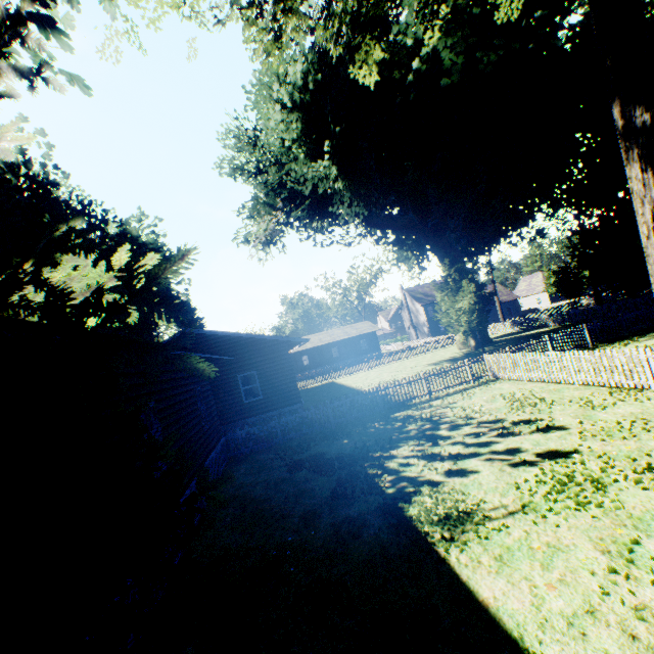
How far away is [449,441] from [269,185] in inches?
1277

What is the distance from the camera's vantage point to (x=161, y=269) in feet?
7.70

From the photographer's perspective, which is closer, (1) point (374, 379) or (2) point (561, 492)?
(2) point (561, 492)

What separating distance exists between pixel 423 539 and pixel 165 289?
19.6 feet

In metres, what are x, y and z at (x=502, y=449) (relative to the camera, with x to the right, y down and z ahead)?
(4.57, 3.19, 8.53)

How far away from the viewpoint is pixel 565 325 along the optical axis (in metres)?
30.9

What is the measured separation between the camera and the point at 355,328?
185 ft

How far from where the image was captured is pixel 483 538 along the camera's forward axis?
5.38 metres

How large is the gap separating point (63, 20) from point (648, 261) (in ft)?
31.0

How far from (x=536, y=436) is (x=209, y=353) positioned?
926cm

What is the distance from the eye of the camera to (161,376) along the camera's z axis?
889 centimetres

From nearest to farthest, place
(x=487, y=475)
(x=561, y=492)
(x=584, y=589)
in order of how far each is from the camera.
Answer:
(x=584, y=589), (x=561, y=492), (x=487, y=475)

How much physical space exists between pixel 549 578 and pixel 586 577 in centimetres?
42

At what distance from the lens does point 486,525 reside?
5.70 meters

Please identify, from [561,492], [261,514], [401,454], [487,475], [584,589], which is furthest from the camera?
[401,454]

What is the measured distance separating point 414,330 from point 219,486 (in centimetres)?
6565

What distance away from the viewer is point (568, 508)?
5.54 metres

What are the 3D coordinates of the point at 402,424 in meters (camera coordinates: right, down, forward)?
(2.99, 3.89, 13.04)

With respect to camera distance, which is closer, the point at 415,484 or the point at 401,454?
the point at 415,484

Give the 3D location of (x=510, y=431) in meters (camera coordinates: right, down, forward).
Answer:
(5.33, 3.05, 9.51)

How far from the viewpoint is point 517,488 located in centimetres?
654

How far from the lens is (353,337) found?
177ft

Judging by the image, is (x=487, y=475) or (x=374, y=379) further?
(x=374, y=379)
